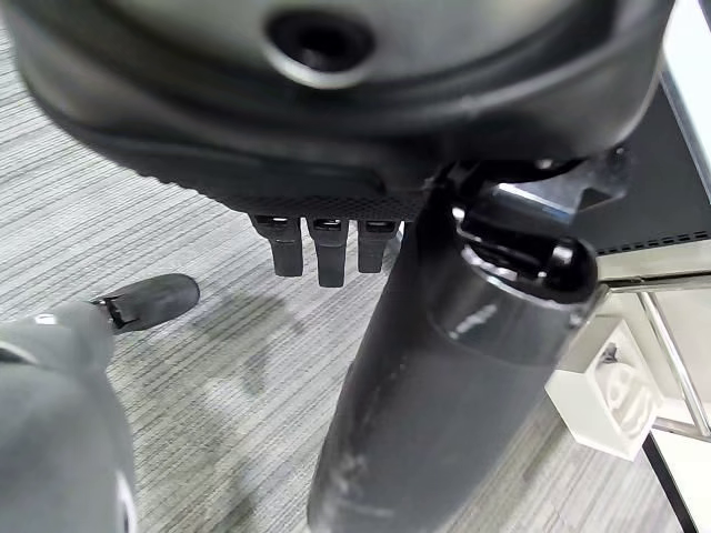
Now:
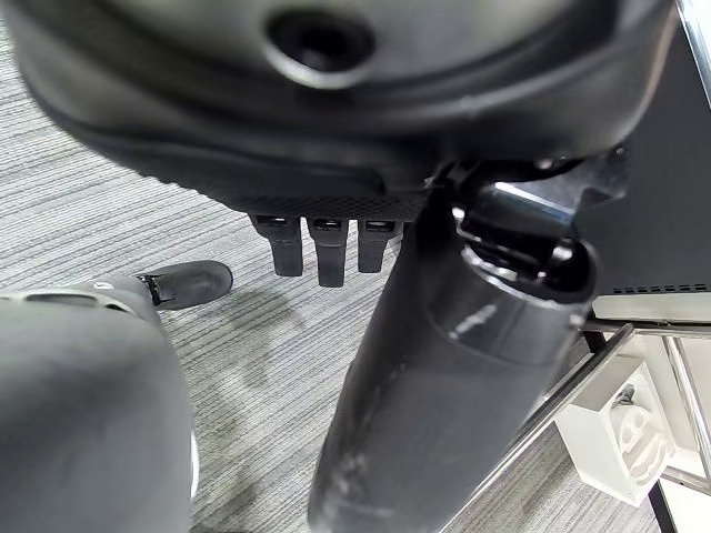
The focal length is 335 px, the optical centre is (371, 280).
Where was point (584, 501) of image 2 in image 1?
[581, 461]
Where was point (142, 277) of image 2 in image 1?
[101, 300]
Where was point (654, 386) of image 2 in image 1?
[636, 342]
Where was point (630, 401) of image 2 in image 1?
[614, 359]
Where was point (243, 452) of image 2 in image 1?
[236, 463]
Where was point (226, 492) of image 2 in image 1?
[224, 505]
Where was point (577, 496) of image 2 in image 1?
[573, 457]
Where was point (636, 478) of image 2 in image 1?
[627, 432]
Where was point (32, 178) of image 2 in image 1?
out of view
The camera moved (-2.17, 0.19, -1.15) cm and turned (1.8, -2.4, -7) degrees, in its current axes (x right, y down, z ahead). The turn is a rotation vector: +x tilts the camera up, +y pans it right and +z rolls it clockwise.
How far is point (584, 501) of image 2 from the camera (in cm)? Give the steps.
In image 1: (581, 461)
Lens distortion: small
Without the rotation = (581, 461) rotated by (-1.8, 2.4, 7) degrees = (580, 506)
Shift in y = 506 - 501 = 5 px, too small to triangulate
Depth ~ 90.7 cm
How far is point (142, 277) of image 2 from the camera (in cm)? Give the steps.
In image 1: (101, 300)
Lens distortion: small
Without the rotation = (101, 300) rotated by (-1.8, 2.4, 7) degrees = (122, 279)
Shift in x = 122 - 142 = -20 px
Pixels from centre = 122 - 371 = -249 px
Depth = (focal length * move right - pixels from centre * move ahead) / shift = (335 * (-2.17) - (-249) * (-1.15)) / (-20) = (-726.95 - 286.35) / (-20) = -1013.3 / (-20) = 50.7 cm
